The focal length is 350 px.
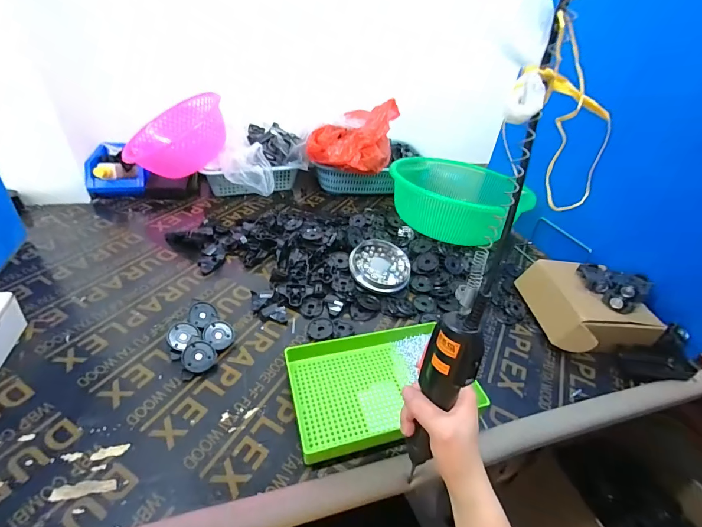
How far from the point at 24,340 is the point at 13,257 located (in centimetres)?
23.2

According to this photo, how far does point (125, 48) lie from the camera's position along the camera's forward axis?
85.2cm

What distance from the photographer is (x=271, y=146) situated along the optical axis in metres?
0.873

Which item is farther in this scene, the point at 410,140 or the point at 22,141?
the point at 410,140

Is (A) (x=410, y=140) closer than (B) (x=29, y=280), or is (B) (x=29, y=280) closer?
(B) (x=29, y=280)

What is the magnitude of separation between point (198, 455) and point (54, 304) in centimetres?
37.4

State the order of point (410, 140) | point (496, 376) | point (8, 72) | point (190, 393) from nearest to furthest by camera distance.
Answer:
1. point (190, 393)
2. point (496, 376)
3. point (8, 72)
4. point (410, 140)

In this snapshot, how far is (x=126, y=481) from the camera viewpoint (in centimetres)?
37.3

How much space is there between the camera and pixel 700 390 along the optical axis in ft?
1.698

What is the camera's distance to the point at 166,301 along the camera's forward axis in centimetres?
58.6

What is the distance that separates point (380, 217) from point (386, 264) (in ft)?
0.670

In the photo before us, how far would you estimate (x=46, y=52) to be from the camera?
72.0 cm

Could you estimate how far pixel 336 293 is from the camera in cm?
61.8

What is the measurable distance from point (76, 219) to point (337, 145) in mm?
605

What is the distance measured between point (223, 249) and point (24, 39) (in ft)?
1.830

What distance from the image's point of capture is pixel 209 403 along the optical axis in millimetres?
452

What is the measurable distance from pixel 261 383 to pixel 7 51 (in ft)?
2.611

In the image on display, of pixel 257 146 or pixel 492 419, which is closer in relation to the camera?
pixel 492 419

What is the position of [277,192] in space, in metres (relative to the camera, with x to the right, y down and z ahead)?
(-0.198, -0.193, 0.936)

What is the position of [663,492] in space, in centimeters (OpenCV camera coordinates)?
(80.9, 59.1, 89.3)

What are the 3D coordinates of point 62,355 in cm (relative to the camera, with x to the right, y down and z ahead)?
(-40.5, 12.9, 48.5)

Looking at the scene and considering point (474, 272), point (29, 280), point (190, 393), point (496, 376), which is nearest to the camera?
point (474, 272)

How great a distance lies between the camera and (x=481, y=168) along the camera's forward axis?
0.942 m
